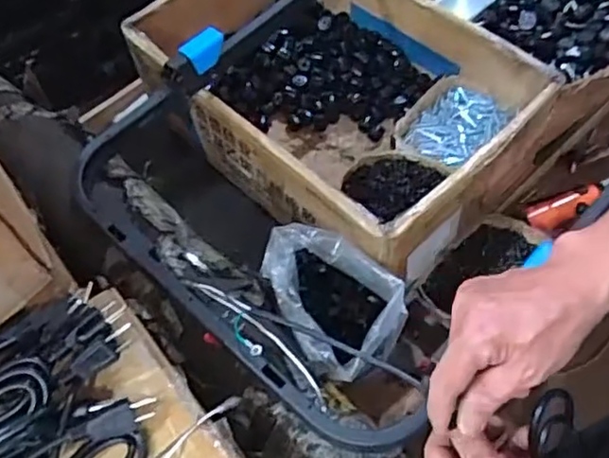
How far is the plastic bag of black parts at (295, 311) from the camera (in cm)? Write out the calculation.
Endpoints: (273, 227), (356, 378)
Physical size: about 20.2 cm
Size in the image = sqrt((356 - 273)^2 + (378 - 227)^2) = 172 px
Focal length: about 650 px
Depth = focal length * physical size / size in the image = 650 * 20.2 / 172 = 76.3 cm
